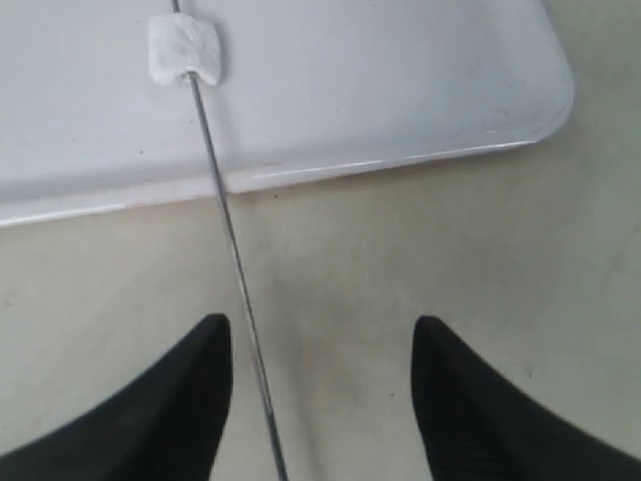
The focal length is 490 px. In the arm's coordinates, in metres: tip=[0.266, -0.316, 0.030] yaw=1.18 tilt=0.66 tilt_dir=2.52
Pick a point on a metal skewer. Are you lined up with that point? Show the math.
Metal skewer: at (256, 355)
Spot straight below the gripper: (302, 353)
Offset right in the image ≈ -0.015 m
Offset up in the image ≈ -0.001 m
Image right, in the arm's axes = (cos(yaw), sin(yaw)) = (cos(1.18), sin(1.18)) = (0.381, 0.925)
Image up, in the arm's axes = (-sin(yaw), cos(yaw)) = (-0.925, 0.381)
Move = offset right × image right + offset up × image up = -0.015 × (0.381, 0.925) + (-0.001) × (-0.925, 0.381) = (-0.005, -0.014) m
Target = tip + move = (0.266, -0.316) + (-0.005, -0.014) = (0.261, -0.330) m
Length of the move = √((-0.005)² + (-0.014)²) = 0.015 m
Lined up (within 0.02 m)? 0.015 < 0.02, so yes
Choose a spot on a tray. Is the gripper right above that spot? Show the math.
Tray: at (339, 87)
Spot straight below the gripper: (302, 353)
Offset right in the image ≈ 0.012 m
Offset up in the image ≈ 0.096 m
Image right, in the arm's axes = (cos(yaw), sin(yaw)) = (cos(1.18), sin(1.18)) = (0.381, 0.925)
Image up, in the arm's axes = (-sin(yaw), cos(yaw)) = (-0.925, 0.381)
Move = offset right × image right + offset up × image up = 0.012 × (0.381, 0.925) + 0.096 × (-0.925, 0.381) = (-0.084, 0.048) m
Target = tip + move = (0.266, -0.316) + (-0.084, 0.048) = (0.182, -0.268) m
Length of the move = √((-0.084)² + 0.048²) = 0.097 m
Lined up (within 0.02 m)? 0.097 ≥ 0.02, so no
